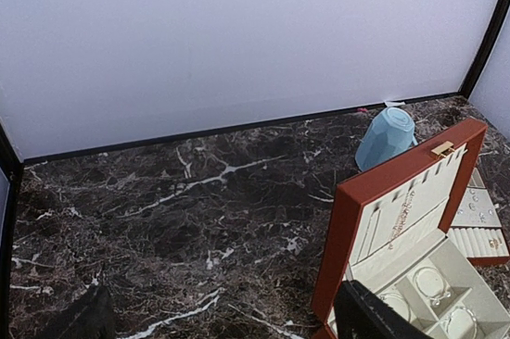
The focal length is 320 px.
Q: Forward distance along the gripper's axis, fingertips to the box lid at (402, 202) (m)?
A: 0.157 m.
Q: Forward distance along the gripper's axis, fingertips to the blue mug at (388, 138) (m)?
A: 0.350 m.
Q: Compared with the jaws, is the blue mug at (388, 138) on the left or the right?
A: Right!
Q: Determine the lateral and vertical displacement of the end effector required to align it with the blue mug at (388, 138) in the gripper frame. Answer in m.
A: You'd move 0.261 m to the right and 0.101 m down.
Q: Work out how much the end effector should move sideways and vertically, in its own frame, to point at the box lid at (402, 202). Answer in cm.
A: To line the gripper up with the box lid at (402, 202) in its own frame, it should move 17.5 cm to the right and 8.1 cm down.
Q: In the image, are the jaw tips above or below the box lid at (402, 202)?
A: In the image, the jaw tips are below the box lid at (402, 202).
